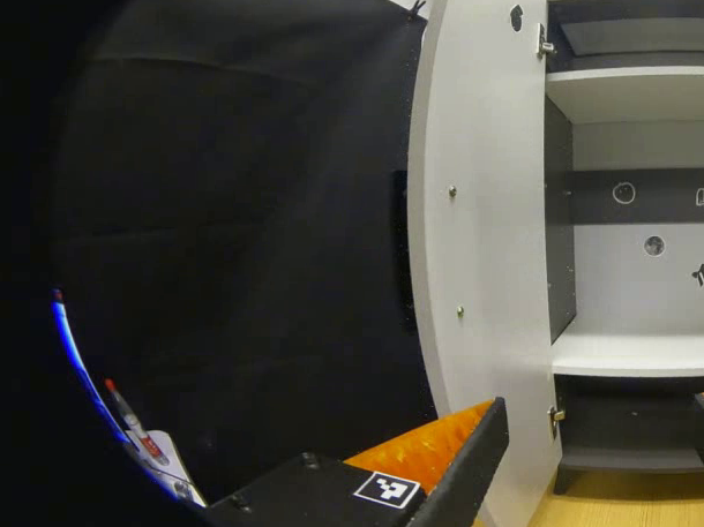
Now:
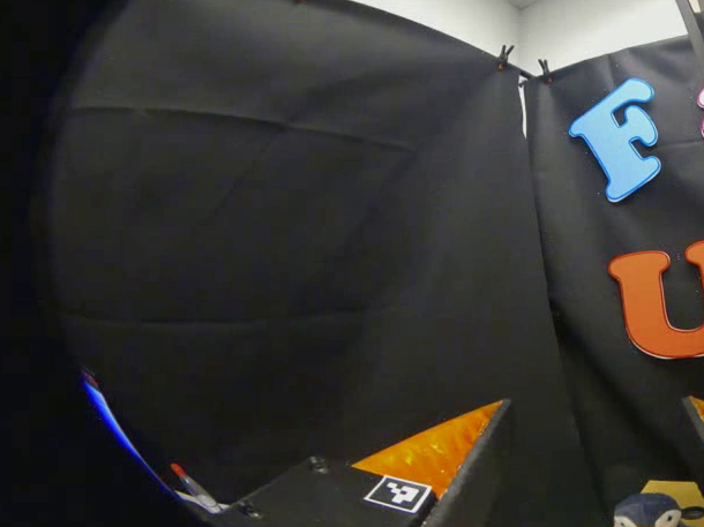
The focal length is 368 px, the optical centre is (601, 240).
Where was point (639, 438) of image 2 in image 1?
hidden
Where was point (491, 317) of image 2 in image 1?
[361, 235]
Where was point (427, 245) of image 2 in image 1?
[316, 169]
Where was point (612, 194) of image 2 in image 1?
hidden
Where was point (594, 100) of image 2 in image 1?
hidden
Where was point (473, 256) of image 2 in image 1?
[353, 182]
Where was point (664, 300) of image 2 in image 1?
hidden
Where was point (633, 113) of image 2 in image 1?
hidden
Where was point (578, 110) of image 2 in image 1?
hidden
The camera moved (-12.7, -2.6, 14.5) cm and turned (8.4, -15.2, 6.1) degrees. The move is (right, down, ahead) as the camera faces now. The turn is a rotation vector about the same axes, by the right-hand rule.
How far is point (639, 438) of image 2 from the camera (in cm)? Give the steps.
Same point in image 1: hidden, so can't triangulate
Estimated depth ≈ 87.2 cm
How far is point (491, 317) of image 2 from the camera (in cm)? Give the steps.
Same point in image 1: (361, 235)
Lens distortion: too large to triangulate
Estimated depth ≈ 75.3 cm
